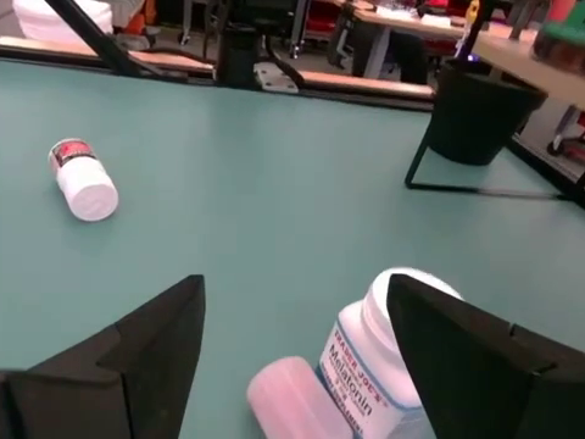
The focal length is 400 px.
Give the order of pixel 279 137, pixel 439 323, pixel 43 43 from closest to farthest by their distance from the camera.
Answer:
pixel 439 323
pixel 279 137
pixel 43 43

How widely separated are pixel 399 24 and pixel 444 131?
1.926m

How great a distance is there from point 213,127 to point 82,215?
0.668ft

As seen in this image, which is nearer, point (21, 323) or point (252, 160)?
point (21, 323)

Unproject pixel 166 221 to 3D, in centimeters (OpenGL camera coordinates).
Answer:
(-9.5, -0.1, -29.1)

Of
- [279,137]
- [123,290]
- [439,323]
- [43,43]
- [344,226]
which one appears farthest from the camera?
[43,43]

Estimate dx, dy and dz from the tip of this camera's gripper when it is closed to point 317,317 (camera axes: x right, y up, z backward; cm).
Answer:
(1.4, -4.3, -14.0)

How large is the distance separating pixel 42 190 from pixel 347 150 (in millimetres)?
307

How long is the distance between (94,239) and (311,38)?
12.249ft

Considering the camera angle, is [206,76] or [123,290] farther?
[206,76]

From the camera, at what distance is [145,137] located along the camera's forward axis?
384mm

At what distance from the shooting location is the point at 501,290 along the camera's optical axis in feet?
1.014

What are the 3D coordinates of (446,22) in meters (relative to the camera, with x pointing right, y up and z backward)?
(0.837, 1.077, -2.231)

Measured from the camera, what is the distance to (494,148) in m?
0.478

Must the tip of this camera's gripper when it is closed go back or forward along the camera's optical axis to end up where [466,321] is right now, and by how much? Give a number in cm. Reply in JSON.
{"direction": "back", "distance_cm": 3.2}

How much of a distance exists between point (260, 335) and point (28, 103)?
359 mm

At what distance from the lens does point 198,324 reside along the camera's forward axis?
93mm

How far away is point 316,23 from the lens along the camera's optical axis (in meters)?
3.524

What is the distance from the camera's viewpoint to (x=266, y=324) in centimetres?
23.5

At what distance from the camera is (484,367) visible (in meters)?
0.070

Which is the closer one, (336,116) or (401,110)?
(336,116)

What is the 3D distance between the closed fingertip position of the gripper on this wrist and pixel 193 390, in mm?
118

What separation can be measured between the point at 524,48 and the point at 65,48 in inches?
20.45

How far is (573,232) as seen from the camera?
0.405 meters

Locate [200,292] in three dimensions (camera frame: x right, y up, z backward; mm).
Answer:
(-23, -18, -95)

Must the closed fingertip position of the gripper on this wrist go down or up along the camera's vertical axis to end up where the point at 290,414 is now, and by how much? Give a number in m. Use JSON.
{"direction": "down", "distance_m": 0.063}

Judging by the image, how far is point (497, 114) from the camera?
0.443 metres
